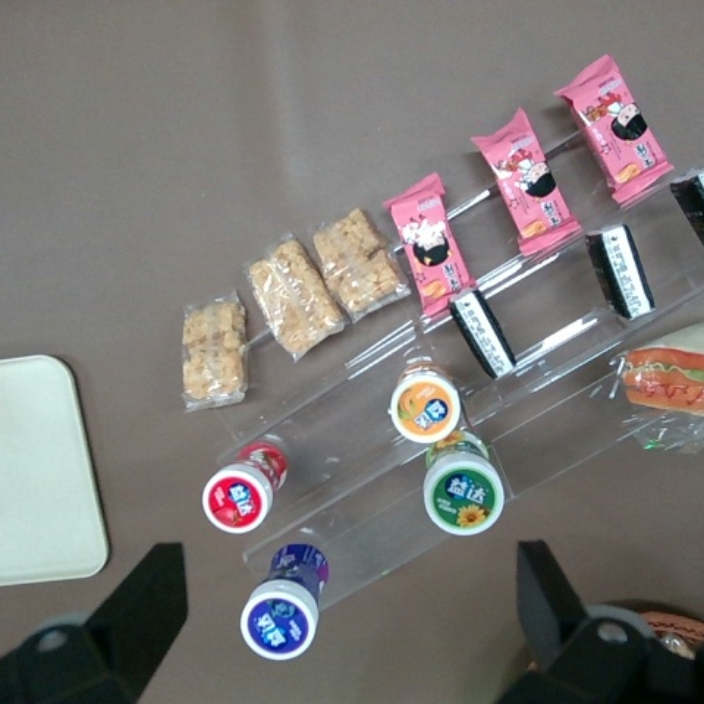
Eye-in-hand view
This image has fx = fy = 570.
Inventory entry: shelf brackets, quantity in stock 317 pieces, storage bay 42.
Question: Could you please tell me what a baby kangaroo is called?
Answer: A joey.

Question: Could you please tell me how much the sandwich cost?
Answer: I'm sorry, but I can't tell the price from the photo.

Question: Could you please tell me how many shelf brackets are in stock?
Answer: There are 317 pieces in stock.

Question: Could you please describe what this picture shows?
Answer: Packaged snacks and small round-lidded containers are arranged on and around a clear plastic stepped rack on a grey-brown surface, with a pale tray at the left and two dark gripper fingers at the bottom.

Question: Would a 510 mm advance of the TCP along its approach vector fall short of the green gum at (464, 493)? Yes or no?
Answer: no

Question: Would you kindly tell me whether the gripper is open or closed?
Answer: The gripper is open.

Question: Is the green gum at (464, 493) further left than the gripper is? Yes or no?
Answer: no

